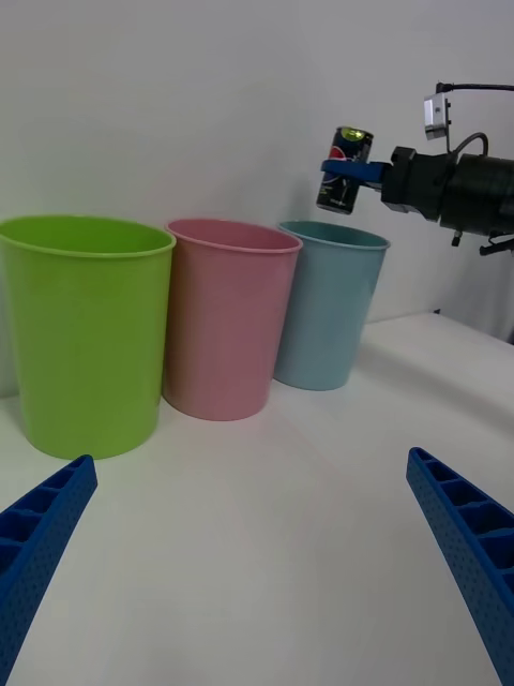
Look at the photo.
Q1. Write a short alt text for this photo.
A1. A robot arm holds a dark drink can above a row of three colourful bins on a white surface.

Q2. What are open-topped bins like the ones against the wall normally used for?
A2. They are normally used for collecting rubbish or recycling.

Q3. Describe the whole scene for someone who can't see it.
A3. Green, pink and light blue bins stand in a row on a white surface in front of a pale wall. On the right, a dark robot arm with blue gripper fingers holds a drink can near the light blue bin. Two blue, ribbed gripper fingers also reach in from the lower corners of the view.

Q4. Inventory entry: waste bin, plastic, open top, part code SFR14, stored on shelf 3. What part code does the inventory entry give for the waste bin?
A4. SFR14

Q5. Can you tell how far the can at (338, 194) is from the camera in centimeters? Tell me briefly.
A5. Looks like 51.9 cm.

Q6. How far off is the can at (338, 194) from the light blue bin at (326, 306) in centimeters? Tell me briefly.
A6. ~13.9 cm

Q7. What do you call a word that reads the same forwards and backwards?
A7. A word that reads the same in both directions is called a palindrome.

